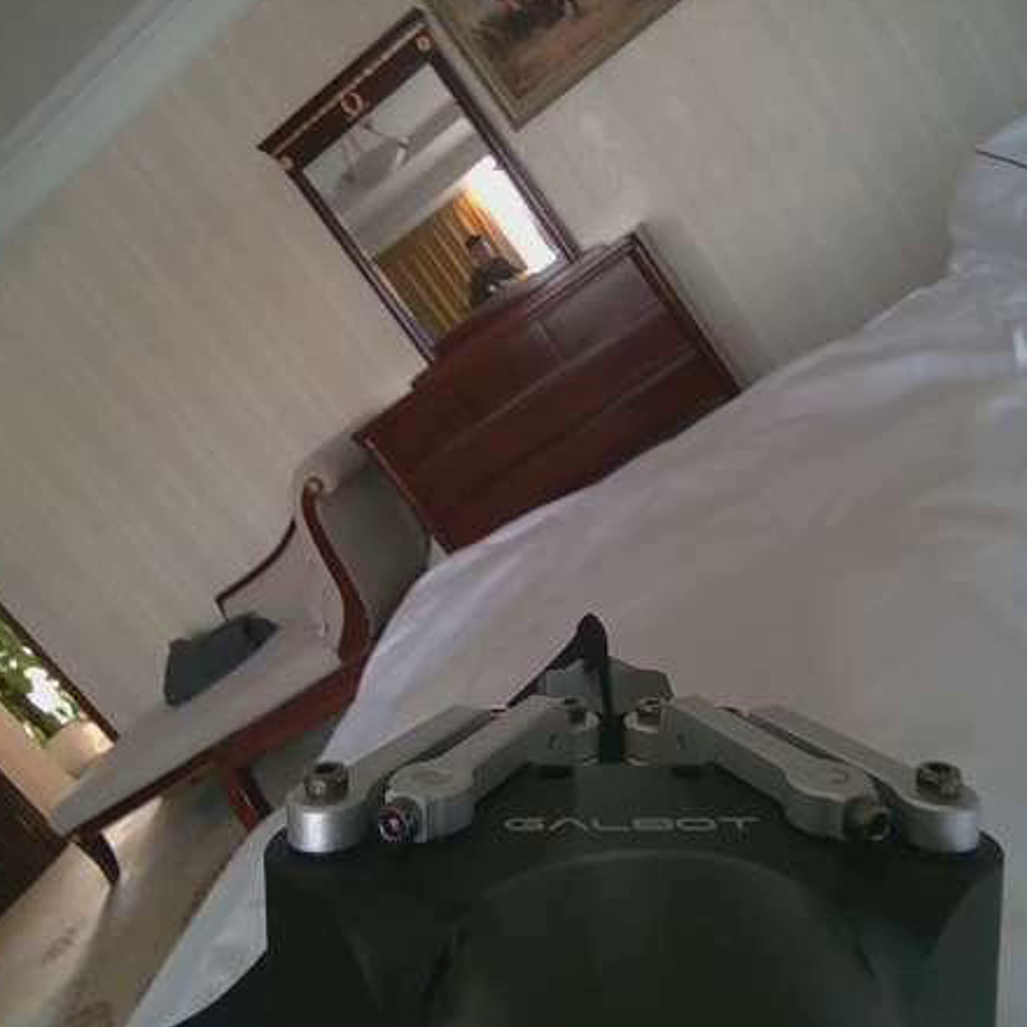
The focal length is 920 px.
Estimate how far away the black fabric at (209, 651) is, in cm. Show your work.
True size ≈ 44.7 cm
Edge pixels: (164, 681), (260, 618)
Size in pixels = √((260 - 164)² + (681 - 618)²) = 115 px
Depth = focal length × true size / size in pixels = 920 × 44.7 / 115 = 357.6 cm
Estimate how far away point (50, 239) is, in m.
3.502
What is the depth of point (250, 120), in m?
3.271
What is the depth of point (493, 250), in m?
3.276
